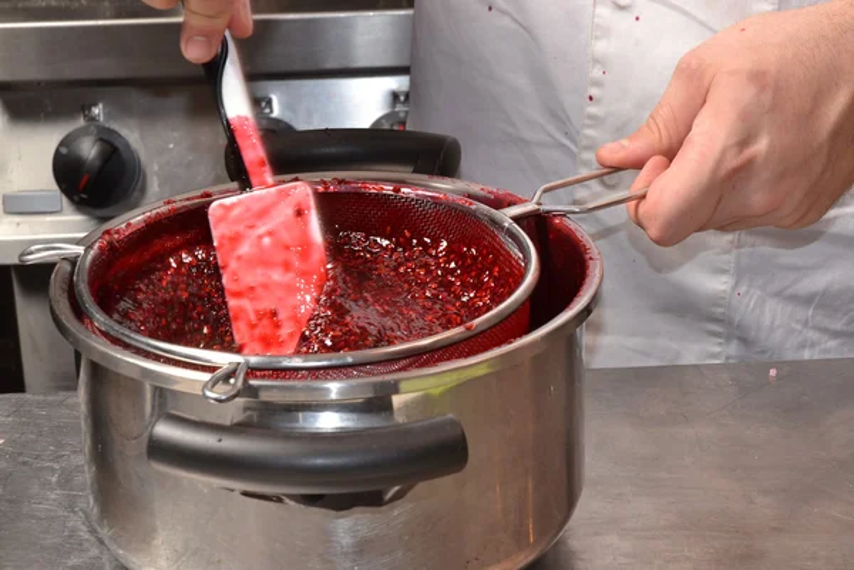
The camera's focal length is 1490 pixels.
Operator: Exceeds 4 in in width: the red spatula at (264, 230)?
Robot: nope
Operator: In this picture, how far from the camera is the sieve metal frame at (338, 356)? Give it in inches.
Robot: around 25.1 in
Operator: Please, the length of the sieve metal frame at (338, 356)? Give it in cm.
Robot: around 19.8 cm
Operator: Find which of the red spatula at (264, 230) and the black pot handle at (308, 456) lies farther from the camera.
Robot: the red spatula
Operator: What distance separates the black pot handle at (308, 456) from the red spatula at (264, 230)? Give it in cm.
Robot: around 21.6 cm
